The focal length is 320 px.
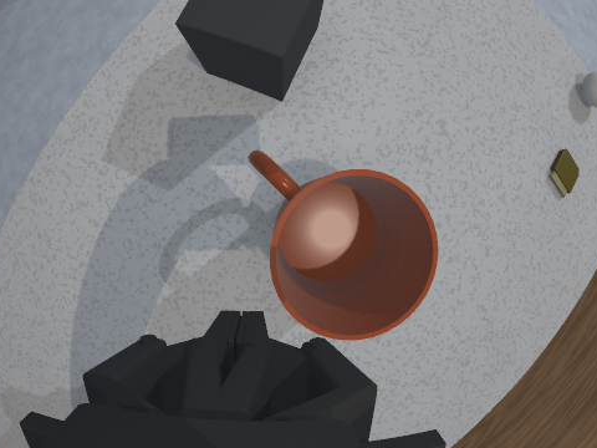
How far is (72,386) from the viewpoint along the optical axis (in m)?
0.27

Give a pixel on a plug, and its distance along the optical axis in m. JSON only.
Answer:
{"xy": [564, 172], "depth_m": 0.267}

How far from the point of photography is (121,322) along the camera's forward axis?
0.871 ft

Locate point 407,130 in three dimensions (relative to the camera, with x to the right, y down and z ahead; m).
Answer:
(0.095, -0.080, 0.263)

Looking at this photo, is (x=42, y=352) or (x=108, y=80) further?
(x=42, y=352)

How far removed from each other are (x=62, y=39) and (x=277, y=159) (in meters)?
1.11

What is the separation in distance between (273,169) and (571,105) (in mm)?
368

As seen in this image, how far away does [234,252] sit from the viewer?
26.5 cm

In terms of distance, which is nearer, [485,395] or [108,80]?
[108,80]

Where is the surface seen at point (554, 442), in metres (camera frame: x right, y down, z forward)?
(0.398, 0.323, 0.305)

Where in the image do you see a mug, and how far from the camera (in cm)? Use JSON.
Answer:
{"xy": [350, 250], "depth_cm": 26.6}

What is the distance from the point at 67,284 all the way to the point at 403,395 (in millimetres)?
355

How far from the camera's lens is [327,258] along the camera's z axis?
265mm

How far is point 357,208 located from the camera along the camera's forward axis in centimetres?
26.3

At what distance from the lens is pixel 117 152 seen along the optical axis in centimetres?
25.0

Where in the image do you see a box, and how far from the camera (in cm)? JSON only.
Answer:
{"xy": [251, 39], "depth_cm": 16.1}

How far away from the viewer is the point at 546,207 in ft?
0.91

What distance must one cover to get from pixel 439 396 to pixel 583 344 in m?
0.35

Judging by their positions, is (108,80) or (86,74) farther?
(86,74)

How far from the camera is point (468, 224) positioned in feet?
0.90
